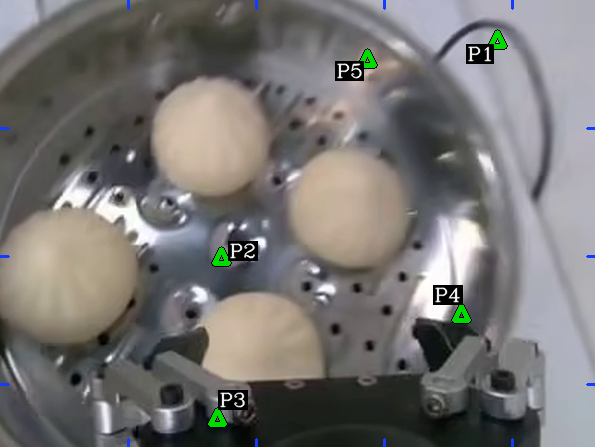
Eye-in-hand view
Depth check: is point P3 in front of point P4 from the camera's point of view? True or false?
True
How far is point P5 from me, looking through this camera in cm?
32.3
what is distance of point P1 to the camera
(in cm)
55.8
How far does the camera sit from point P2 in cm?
31.3
